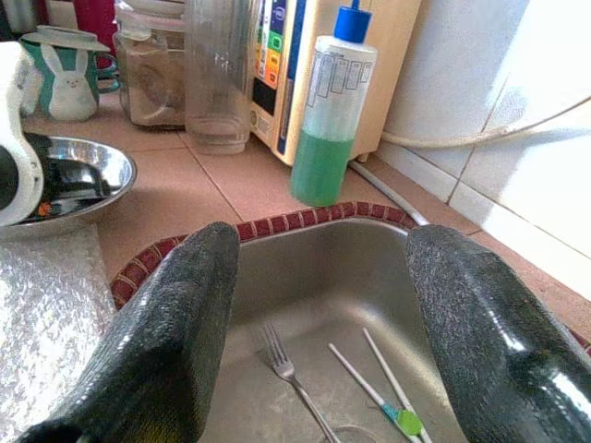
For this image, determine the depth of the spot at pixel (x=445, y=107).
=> Maybe 46.4 centimetres.
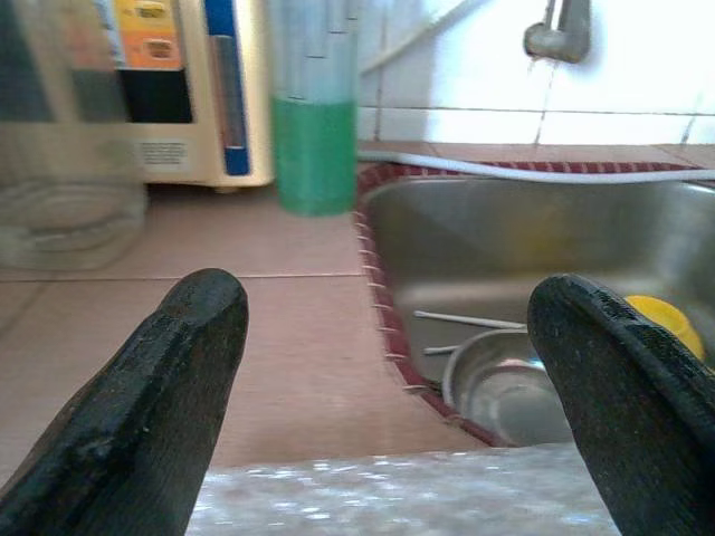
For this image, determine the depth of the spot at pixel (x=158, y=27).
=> Maybe 26.1 centimetres.
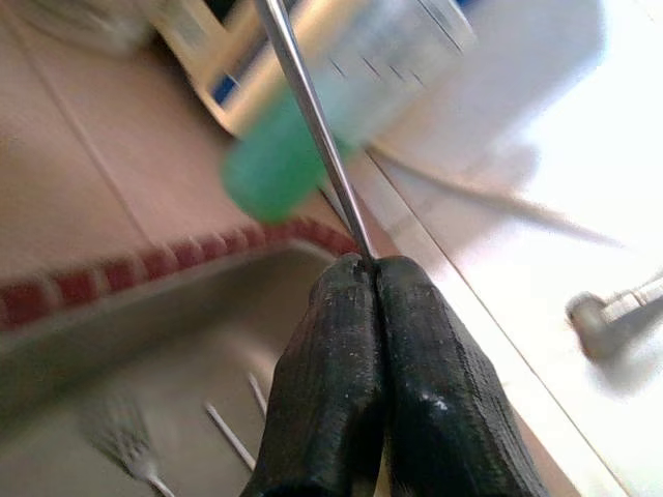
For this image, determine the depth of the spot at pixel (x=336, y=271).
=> Maybe 8.3 centimetres.
